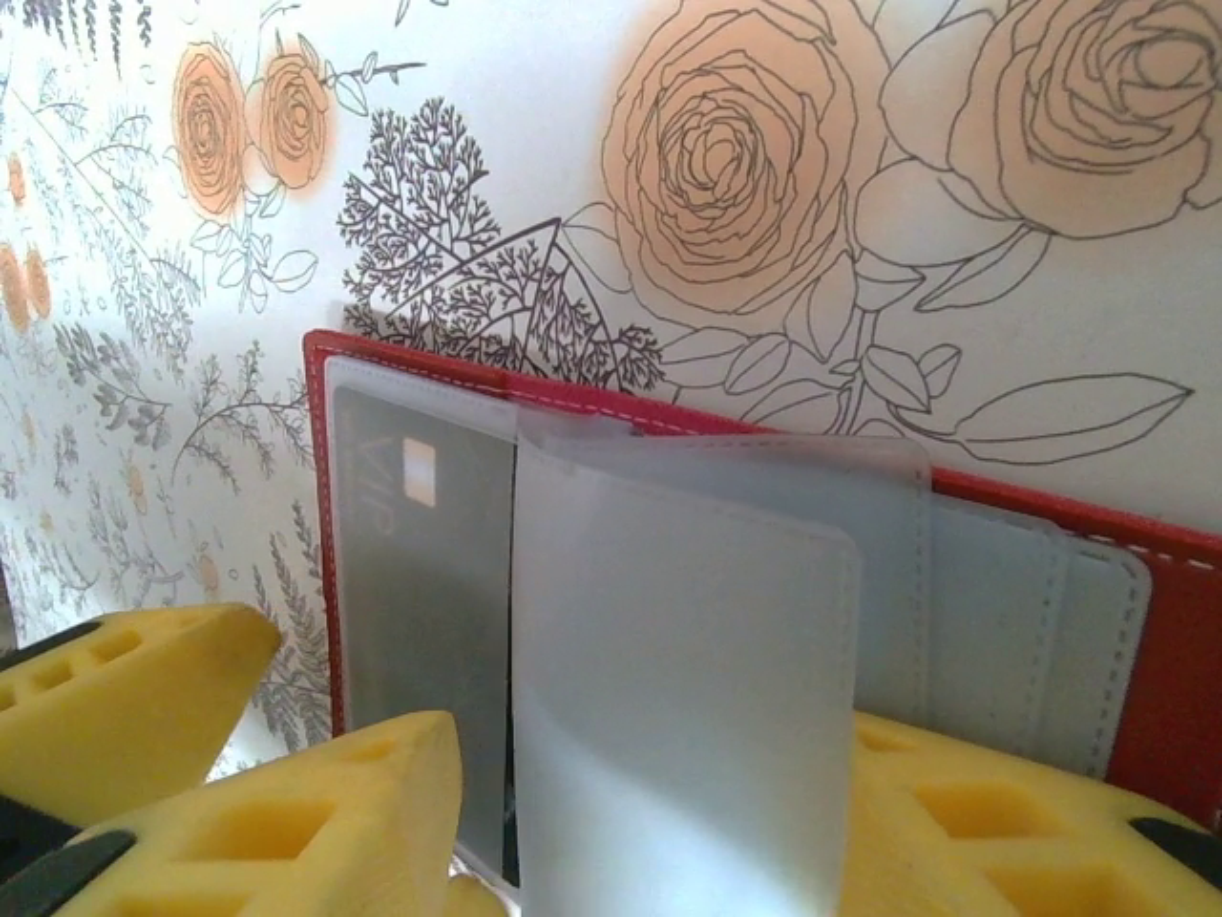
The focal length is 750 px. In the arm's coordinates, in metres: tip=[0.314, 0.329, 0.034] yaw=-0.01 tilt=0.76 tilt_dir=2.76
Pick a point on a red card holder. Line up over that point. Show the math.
Red card holder: pixel (1169, 744)
Where the gripper would land: (632, 738)
Offset right in the picture ~ 0.053 m
Offset up in the picture ~ 0.011 m
Picture right, in the arm's axes = (cos(yaw), sin(yaw)) = (cos(-0.01), sin(-0.01)) = (1.000, -0.010)
Picture up, in the arm's axes = (-sin(yaw), cos(yaw)) = (0.010, 1.000)
Move = offset right * picture right + offset up * picture up = 0.053 * (1.000, -0.010) + 0.011 * (0.010, 1.000) = (0.053, 0.010) m
Target = tip + move = (0.314, 0.329) + (0.053, 0.010) = (0.367, 0.339) m
Distance to move = sqrt(0.053**2 + 0.010**2) = 0.054 m
Lined up before the move (within 0.02 m)? 0.054 >= 0.02, so no
